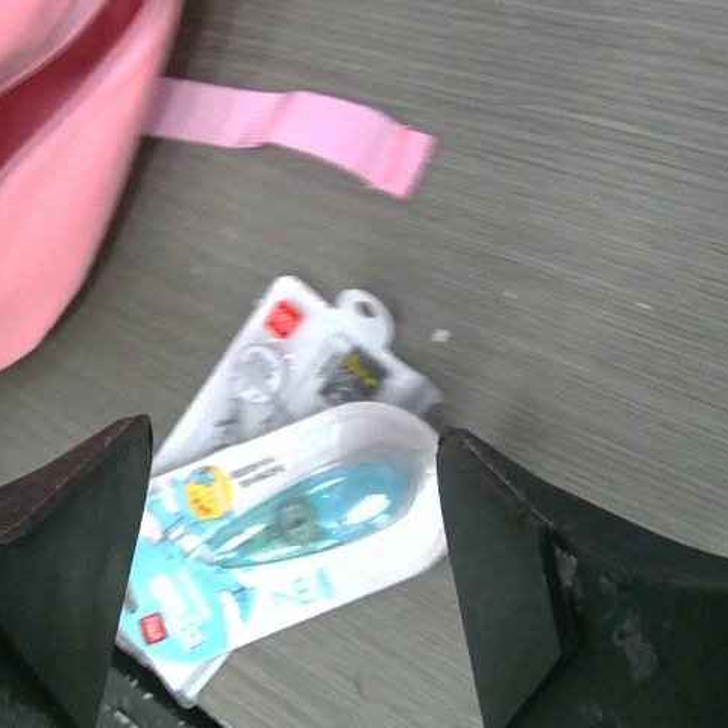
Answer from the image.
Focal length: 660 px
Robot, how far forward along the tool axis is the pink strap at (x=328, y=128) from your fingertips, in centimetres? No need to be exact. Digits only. 17
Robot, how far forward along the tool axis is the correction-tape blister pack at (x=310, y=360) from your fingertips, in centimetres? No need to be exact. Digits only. 9
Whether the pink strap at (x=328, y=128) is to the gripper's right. Yes.
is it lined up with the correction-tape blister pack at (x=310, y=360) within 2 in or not No.
